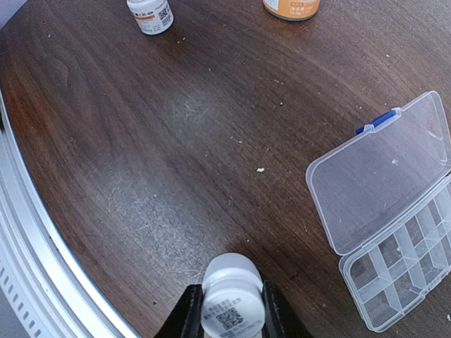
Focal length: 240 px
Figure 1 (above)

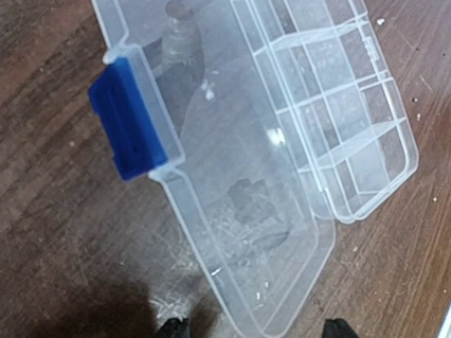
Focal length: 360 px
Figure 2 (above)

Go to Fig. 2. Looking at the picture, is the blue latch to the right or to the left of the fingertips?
left
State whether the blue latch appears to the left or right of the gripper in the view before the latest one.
right
